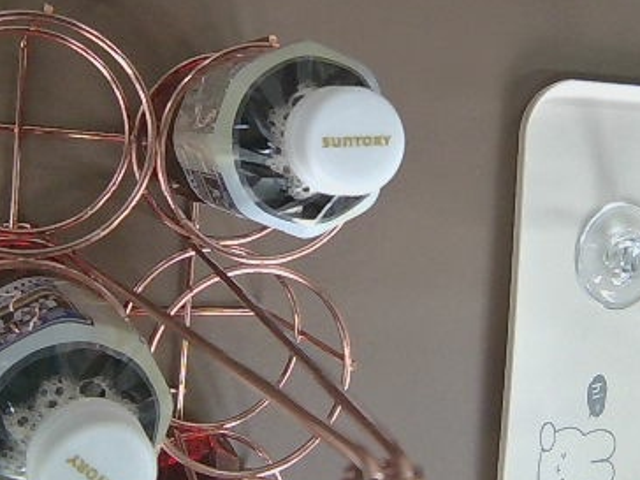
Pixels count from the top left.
Between point (62, 213) and point (224, 169), the object deeper in the scene is point (62, 213).
The camera depth at point (132, 23) is 40.1 cm.
The photo places point (327, 210) at a depth of 26.9 cm.
The Euclidean distance from point (62, 213) to point (327, 210) measures 18.4 cm.
The estimated depth of point (558, 29) from the camera is 49.7 cm.
